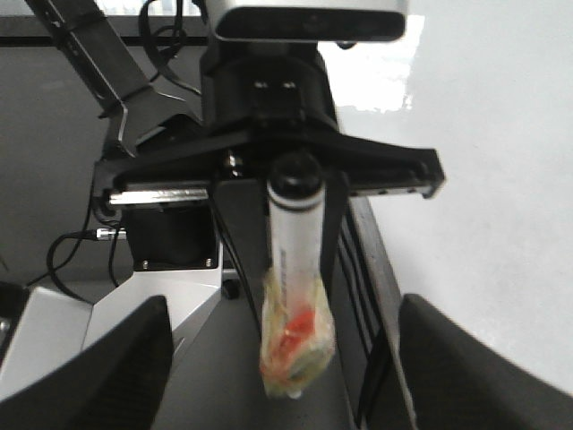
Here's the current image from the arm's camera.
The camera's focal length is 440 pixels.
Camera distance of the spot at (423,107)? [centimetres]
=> ~45.5 centimeters.
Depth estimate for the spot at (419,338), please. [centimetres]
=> ~9.4 centimeters.
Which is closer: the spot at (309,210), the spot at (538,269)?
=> The spot at (309,210).
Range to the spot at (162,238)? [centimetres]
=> ~46.6 centimeters.
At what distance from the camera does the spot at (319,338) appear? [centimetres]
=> ~13.9 centimeters.
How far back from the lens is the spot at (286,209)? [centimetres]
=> ~11.6 centimeters.
